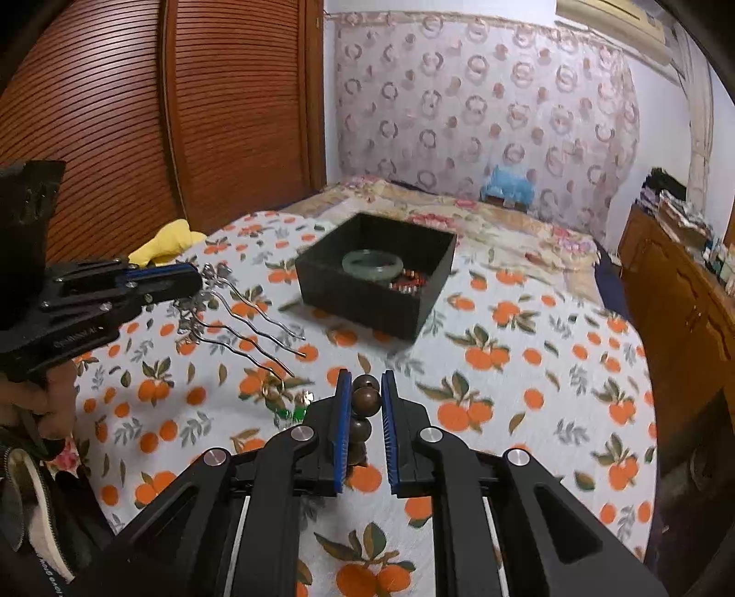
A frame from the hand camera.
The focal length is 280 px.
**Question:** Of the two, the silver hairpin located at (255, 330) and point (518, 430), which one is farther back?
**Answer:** the silver hairpin located at (255, 330)

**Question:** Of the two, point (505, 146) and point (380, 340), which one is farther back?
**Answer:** point (505, 146)

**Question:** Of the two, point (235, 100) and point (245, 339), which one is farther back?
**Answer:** point (235, 100)

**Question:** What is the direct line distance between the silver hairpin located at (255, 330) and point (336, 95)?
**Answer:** 234.7 cm

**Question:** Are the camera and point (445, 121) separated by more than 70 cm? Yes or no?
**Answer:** yes

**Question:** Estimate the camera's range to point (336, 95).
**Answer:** 181.4 cm

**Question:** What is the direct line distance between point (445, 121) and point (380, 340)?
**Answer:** 202.4 cm

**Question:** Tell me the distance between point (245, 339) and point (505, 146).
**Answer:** 207.3 cm

